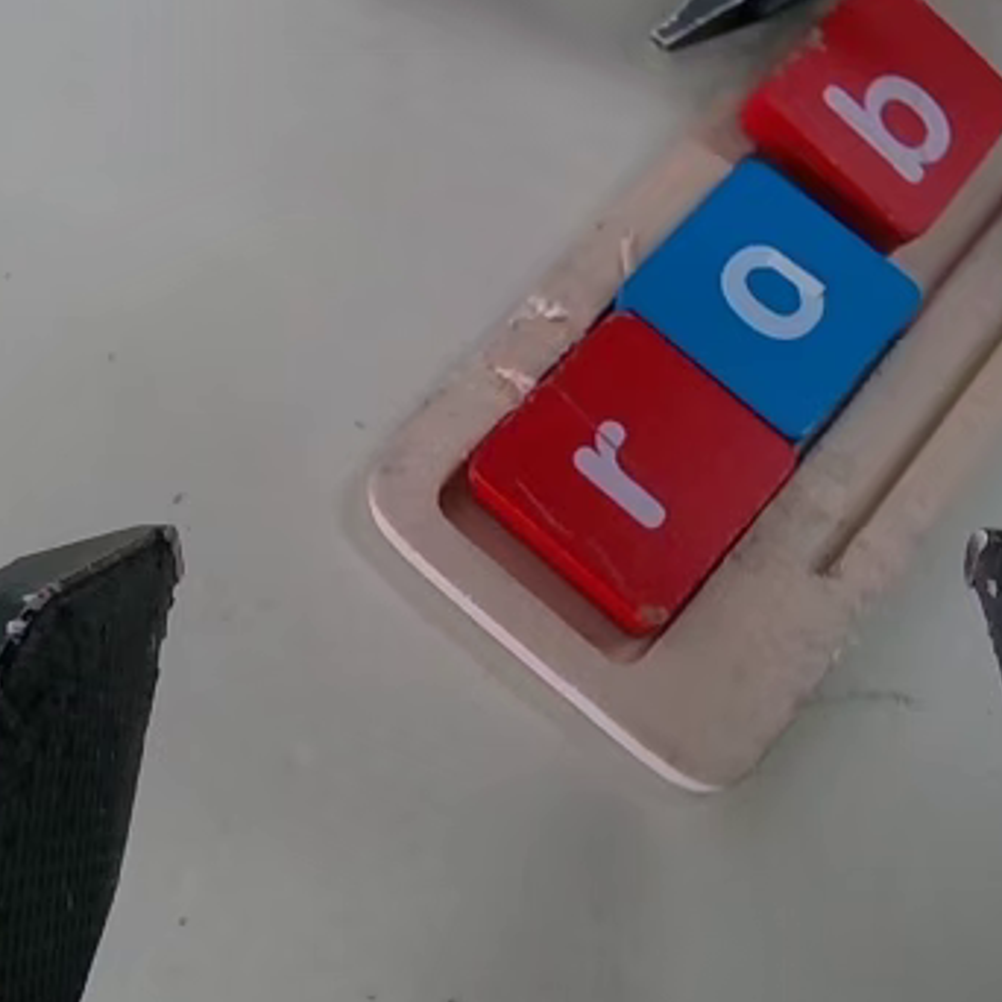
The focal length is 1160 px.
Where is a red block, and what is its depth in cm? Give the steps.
Location: (886, 112)
Opposite edges: (806, 42), (961, 185)
Size in pixels = √((961 - 806)² + (185 - 42)²) = 211 px
Physical size ≈ 3.0 cm
Distance = focal length · physical size / size in pixels = 1160 · 3.0 / 211 = 16.5 cm
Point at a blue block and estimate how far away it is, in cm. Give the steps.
Location: (769, 291)
Opposite edges: (683, 226), (866, 372)
Size in pixels = √((866 - 683)² + (372 - 226)²) = 234 px
Physical size ≈ 3.1 cm
Distance = focal length · physical size / size in pixels = 1160 · 3.1 / 234 = 15.4 cm
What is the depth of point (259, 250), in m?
0.156
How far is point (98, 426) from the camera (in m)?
0.144
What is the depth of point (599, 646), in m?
0.142
